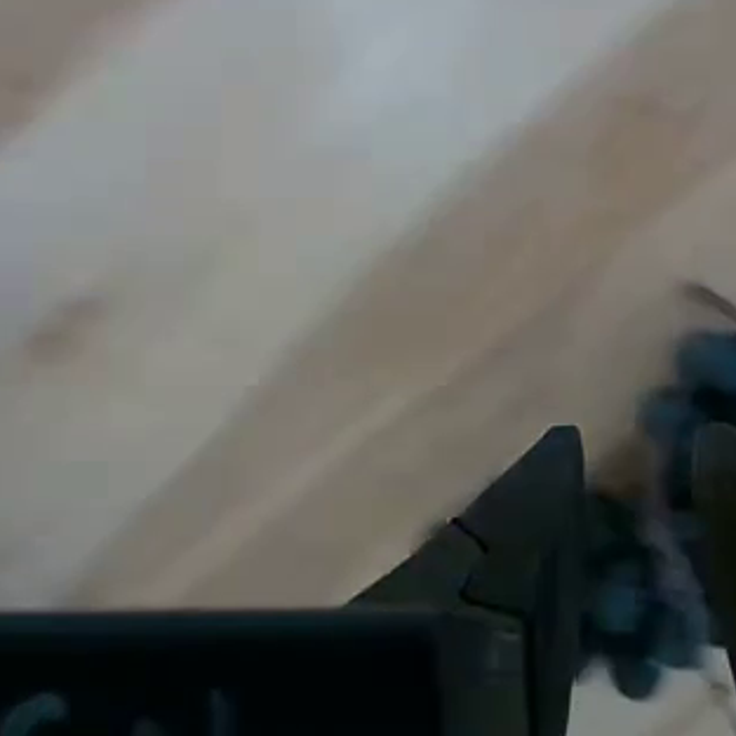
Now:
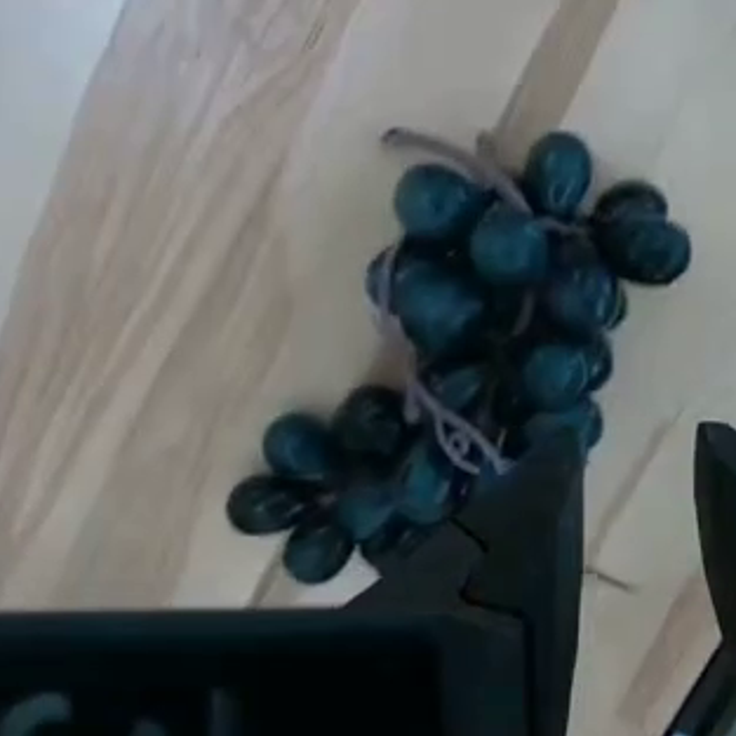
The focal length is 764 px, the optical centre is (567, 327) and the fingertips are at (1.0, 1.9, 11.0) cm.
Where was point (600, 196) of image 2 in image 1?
out of view
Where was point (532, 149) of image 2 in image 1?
out of view
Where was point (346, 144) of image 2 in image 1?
[652, 281]
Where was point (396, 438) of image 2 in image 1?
[610, 545]
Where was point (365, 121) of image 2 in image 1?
[673, 272]
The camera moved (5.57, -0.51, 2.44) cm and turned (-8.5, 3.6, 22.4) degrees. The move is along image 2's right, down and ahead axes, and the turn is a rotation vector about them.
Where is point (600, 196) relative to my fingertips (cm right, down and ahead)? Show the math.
Same point in image 1: out of view, so can't triangulate
Estimated depth: about 19.5 cm
Right of the camera = (x - centre x) * depth / focal length = (600 - 567) * 19.5 / 764 = 0.8 cm
Down from the camera = (y - centre y) * depth / focal length = (196 - 327) * 19.5 / 764 = -3.3 cm
From the fingertips = (right, down, depth) - fingertips = (0.8, -3.3, 19.5) - (1.0, 1.9, 11.0) = (-0.2, -5.2, 8.5) cm
Between the fingers? no
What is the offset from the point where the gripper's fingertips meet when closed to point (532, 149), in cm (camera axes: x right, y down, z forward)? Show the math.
Same point in image 1: out of view, so can't triangulate
Estimated depth: about 18.7 cm
Right of the camera = (x - centre x) * depth / focal length = (532 - 567) * 18.7 / 764 = -0.9 cm
Down from the camera = (y - centre y) * depth / focal length = (149 - 327) * 18.7 / 764 = -4.4 cm
From the fingertips = (right, down, depth) - fingertips = (-0.9, -4.4, 18.7) - (1.0, 1.9, 11.0) = (-1.9, -6.3, 7.7) cm
Between the fingers? no
